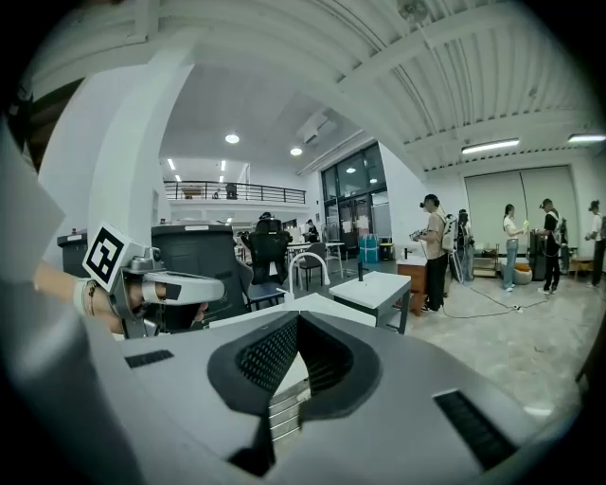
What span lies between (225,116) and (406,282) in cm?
590.2

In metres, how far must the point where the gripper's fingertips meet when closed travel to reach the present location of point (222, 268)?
0.894

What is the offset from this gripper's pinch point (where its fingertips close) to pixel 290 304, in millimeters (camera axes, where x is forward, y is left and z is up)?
(667, 66, -305)

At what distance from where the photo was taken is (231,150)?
491.7 cm

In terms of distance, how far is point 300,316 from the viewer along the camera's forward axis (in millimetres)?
99

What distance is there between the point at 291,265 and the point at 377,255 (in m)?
3.950

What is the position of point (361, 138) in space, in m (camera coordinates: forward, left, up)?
(4.437, -2.150, 3.807)

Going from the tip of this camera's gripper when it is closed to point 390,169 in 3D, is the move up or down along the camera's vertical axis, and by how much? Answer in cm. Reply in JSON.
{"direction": "up", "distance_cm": 236.2}

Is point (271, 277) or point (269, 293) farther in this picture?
point (271, 277)

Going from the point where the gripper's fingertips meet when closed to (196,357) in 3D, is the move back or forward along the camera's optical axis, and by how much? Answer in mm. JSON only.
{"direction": "back", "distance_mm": 67}

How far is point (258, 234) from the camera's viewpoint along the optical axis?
1564 millimetres

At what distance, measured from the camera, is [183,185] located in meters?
4.560

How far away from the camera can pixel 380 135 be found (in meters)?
1.696

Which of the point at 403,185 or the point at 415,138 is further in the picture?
the point at 403,185

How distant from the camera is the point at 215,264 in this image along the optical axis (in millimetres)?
801

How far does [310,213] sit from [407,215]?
4.538 metres

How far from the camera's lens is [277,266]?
171.7cm

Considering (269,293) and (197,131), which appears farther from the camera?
(197,131)

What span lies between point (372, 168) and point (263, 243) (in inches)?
200.14

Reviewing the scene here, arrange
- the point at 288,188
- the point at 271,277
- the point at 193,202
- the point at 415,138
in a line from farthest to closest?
the point at 288,188 > the point at 193,202 > the point at 415,138 > the point at 271,277

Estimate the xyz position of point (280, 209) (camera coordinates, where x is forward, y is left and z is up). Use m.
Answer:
(6.522, 1.040, 1.472)

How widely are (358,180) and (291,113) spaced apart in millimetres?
3450

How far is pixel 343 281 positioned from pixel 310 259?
961 millimetres

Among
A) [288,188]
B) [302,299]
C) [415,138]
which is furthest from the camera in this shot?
[288,188]

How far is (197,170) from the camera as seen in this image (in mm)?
4749

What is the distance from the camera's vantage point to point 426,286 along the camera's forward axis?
1625 mm

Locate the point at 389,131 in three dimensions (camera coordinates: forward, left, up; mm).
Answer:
(1674, -1321, 1687)
